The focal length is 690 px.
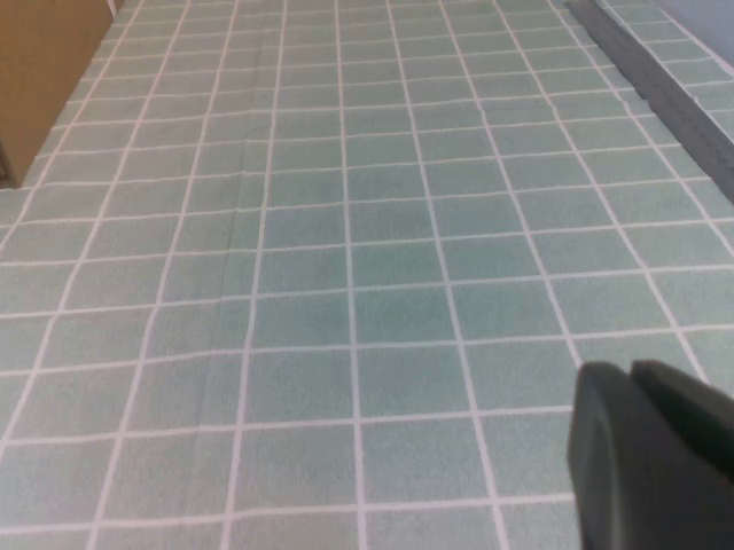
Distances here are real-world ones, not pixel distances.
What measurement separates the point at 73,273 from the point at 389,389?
0.183m

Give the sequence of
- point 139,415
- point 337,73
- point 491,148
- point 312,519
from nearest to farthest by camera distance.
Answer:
point 312,519 → point 139,415 → point 491,148 → point 337,73

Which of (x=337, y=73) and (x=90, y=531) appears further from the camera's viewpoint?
(x=337, y=73)

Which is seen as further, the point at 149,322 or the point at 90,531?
the point at 149,322

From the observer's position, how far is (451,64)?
0.535m

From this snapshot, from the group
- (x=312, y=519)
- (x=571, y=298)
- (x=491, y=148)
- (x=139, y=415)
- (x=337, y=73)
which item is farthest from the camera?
(x=337, y=73)

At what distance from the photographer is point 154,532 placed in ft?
0.816

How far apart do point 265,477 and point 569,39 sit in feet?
1.479

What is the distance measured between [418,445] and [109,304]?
17.1 cm

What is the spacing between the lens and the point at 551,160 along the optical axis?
1.390ft

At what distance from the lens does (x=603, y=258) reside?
351 mm

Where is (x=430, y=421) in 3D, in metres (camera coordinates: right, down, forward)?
(0.029, 0.056, 0.279)

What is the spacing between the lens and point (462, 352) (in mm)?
307

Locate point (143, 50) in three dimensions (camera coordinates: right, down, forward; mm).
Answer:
(-180, -195, 587)

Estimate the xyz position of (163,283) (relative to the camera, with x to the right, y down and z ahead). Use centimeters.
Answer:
(-9.9, 0.0, 35.3)

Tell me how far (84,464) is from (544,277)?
0.222 m

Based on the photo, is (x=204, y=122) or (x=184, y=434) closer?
(x=184, y=434)

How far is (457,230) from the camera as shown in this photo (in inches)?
14.77

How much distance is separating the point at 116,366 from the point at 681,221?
294 mm

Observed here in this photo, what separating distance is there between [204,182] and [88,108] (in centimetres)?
14.8

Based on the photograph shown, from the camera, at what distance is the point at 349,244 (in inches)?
14.57

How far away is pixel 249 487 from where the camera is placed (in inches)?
10.25

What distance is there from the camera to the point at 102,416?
290 mm
